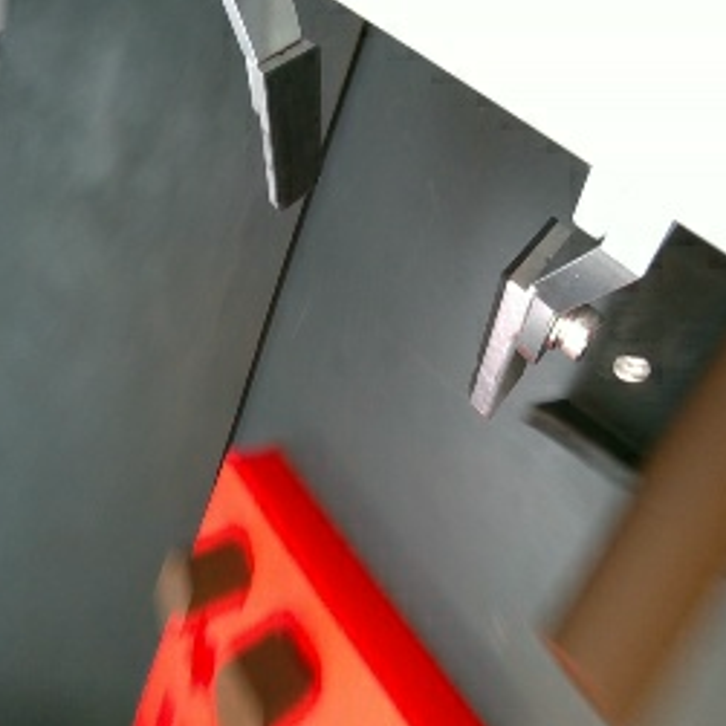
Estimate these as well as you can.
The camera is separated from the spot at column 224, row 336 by 357 millimetres.
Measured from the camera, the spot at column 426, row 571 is 287 millimetres away.
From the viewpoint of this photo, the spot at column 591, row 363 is 230 millimetres away.
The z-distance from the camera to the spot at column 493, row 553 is 264 millimetres.
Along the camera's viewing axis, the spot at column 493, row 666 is 263 millimetres out.
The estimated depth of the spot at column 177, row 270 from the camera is 335 millimetres.
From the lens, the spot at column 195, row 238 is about 331 millimetres away.
